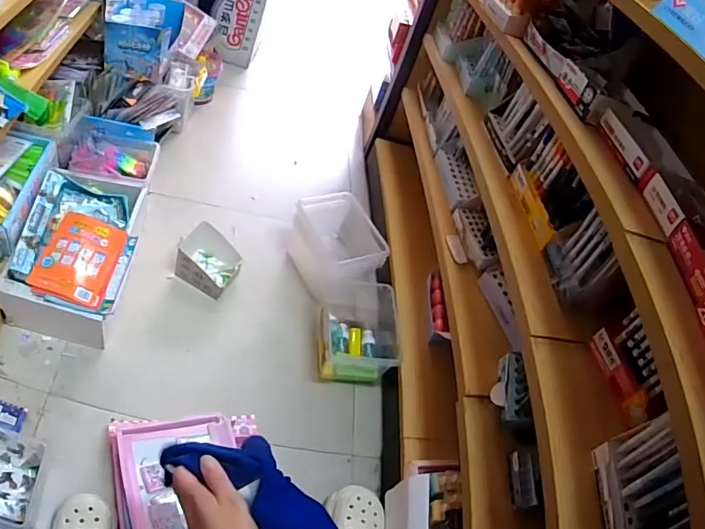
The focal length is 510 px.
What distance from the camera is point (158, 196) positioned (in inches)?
51.51

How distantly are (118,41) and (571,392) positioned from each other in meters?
1.36

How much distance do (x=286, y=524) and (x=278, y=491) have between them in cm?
3.1

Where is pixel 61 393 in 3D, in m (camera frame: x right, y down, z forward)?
(-0.548, 0.271, 0.854)

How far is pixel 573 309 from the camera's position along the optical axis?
0.72 meters

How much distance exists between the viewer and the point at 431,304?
114.6 centimetres

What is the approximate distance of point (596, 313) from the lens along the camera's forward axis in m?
0.70

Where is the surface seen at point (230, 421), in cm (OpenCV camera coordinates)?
(-21.0, 29.1, 88.2)

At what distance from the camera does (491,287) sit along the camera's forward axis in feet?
3.10

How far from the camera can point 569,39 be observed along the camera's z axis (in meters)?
0.74

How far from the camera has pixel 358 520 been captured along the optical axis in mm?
848

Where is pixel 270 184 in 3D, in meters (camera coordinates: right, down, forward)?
(-0.241, -0.237, 1.479)

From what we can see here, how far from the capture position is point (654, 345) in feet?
1.44

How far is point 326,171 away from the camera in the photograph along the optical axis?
5.444ft
